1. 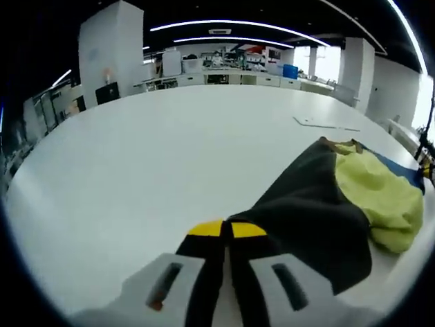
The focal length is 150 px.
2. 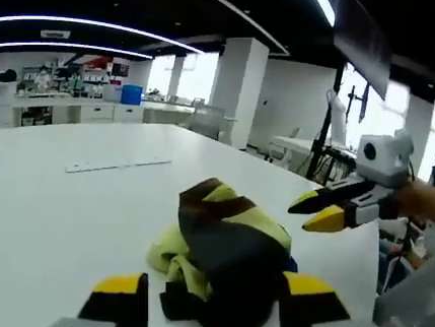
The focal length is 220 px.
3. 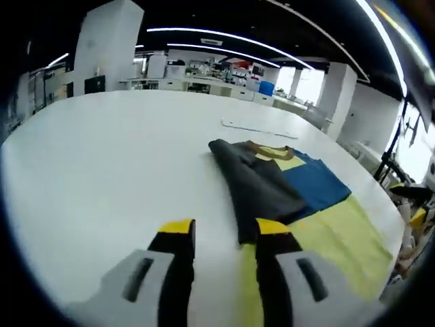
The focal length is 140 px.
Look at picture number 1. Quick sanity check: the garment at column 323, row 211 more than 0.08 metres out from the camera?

yep

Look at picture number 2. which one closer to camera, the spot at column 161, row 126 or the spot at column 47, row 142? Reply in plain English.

Looking at the spot at column 161, row 126 and the spot at column 47, row 142, what sits nearer the lens is the spot at column 47, row 142.

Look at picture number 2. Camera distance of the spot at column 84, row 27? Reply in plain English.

The picture puts the spot at column 84, row 27 at a depth of 3.733 metres.

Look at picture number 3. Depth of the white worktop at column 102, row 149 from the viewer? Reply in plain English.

The distance between the lens and the white worktop at column 102, row 149 is 0.224 metres.

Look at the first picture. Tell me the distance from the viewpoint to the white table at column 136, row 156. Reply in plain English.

Looking through the camera, the white table at column 136, row 156 is about 0.243 metres away.

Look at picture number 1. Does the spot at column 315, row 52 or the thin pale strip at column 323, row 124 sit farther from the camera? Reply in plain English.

Of the spot at column 315, row 52 and the thin pale strip at column 323, row 124, the one sitting further away is the spot at column 315, row 52.

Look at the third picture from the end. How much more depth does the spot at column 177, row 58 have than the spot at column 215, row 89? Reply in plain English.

Behind the spot at column 215, row 89, at a greater camera distance, sits the spot at column 177, row 58, by 1.023 metres.

